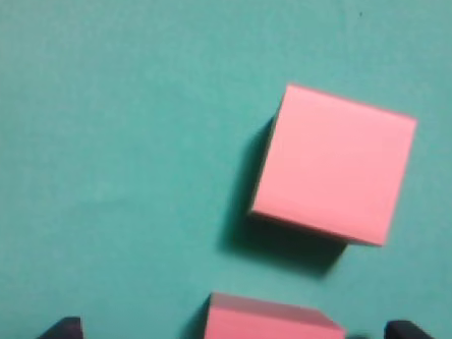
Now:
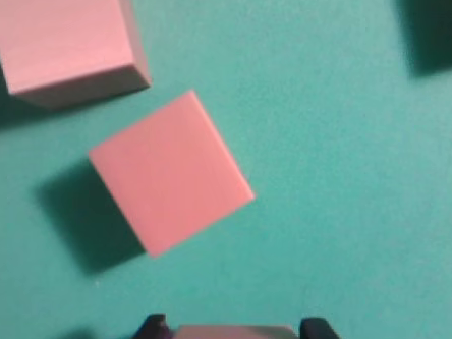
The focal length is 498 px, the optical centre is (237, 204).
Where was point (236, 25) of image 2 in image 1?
out of view
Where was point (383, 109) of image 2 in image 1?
out of view
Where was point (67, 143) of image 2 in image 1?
out of view
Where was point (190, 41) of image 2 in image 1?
out of view
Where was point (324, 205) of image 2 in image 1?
out of view
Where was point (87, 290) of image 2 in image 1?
out of view
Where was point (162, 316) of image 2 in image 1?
on the gripper
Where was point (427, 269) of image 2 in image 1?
out of view
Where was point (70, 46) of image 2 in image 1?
out of view
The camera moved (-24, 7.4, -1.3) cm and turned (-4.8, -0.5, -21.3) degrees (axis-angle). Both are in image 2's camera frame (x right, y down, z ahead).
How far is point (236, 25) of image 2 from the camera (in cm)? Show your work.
Match in image 1: out of view, so can't triangulate
Estimated depth ≈ 14.7 cm
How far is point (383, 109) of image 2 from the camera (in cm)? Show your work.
Match in image 1: out of view, so can't triangulate
Estimated depth ≈ 14.9 cm
